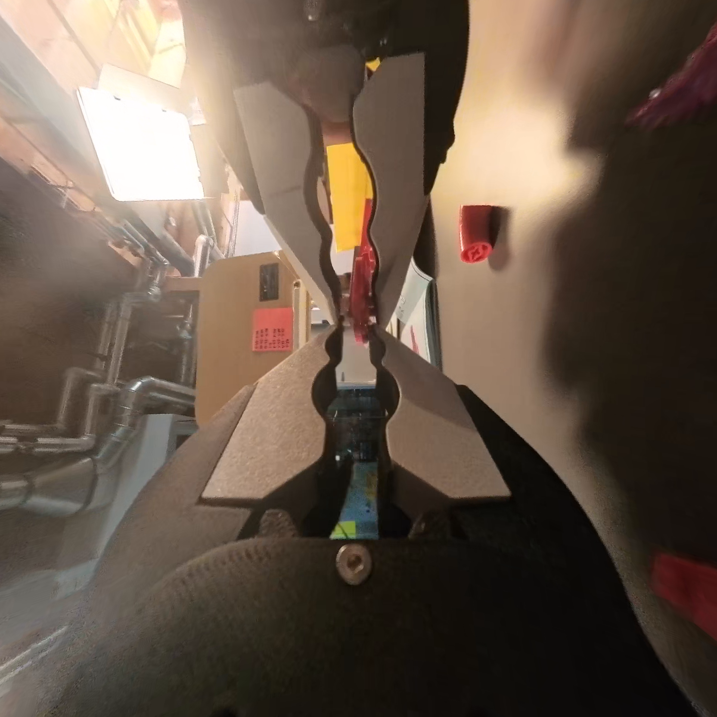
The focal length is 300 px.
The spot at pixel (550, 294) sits 0.11 metres from the camera.
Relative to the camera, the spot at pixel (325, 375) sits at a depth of 0.10 metres.
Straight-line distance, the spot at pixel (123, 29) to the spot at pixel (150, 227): 3.05 metres.
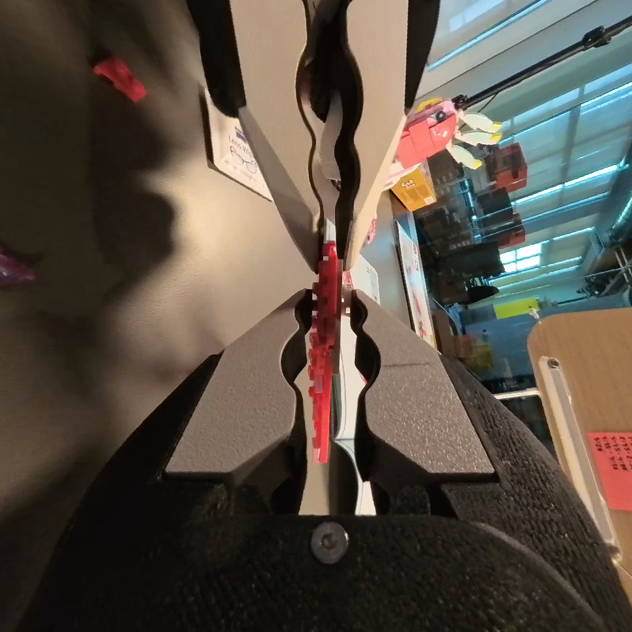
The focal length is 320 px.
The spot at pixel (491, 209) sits 4.27 metres from the camera.
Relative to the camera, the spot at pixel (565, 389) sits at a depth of 0.36 metres.
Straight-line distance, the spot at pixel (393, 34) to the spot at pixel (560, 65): 3.94 metres.
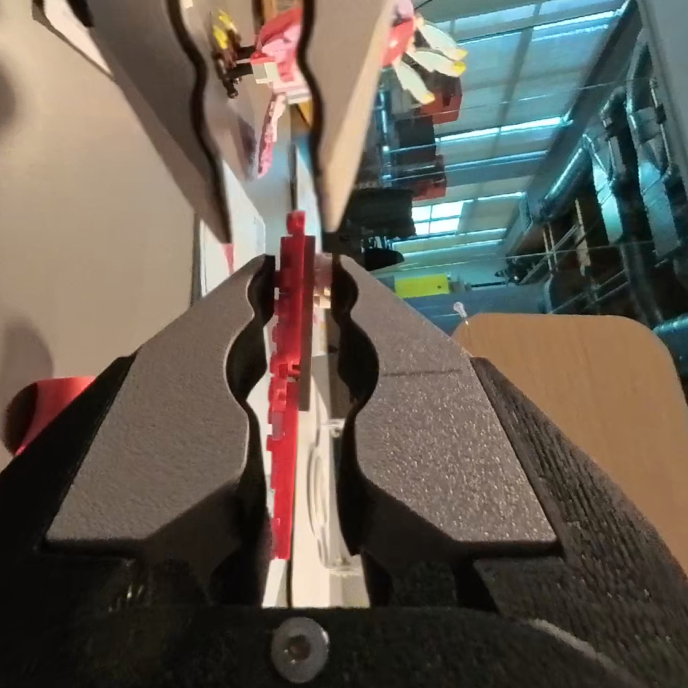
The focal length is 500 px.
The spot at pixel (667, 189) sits 3.57 metres from the camera.
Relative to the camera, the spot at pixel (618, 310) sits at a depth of 5.03 metres.
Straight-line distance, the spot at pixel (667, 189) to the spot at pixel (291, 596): 4.11 metres.
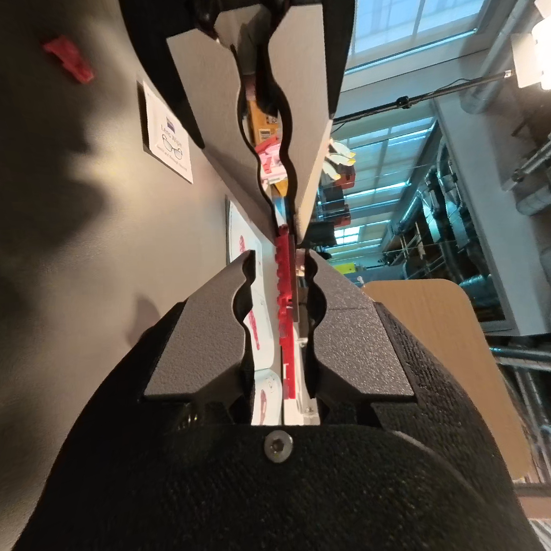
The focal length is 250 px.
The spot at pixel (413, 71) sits 3.02 metres from the camera.
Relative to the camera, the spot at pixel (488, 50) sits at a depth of 2.83 metres.
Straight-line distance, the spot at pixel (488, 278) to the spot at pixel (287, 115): 4.24 metres.
